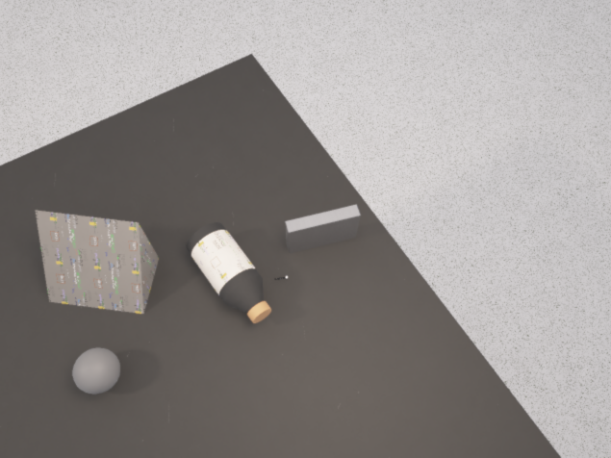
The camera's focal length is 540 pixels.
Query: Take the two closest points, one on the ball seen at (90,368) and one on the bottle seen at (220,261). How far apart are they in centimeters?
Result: 15.1cm
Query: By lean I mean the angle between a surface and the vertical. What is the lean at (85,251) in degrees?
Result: 37 degrees
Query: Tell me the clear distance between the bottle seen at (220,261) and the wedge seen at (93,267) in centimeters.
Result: 4.6cm
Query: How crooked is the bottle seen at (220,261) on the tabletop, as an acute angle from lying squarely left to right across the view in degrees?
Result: 54 degrees
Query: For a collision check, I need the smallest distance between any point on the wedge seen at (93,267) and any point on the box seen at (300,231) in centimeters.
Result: 18.7cm
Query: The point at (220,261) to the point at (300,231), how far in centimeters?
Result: 11.5cm
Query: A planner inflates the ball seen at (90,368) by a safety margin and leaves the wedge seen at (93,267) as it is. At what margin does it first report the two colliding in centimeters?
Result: 6.4cm
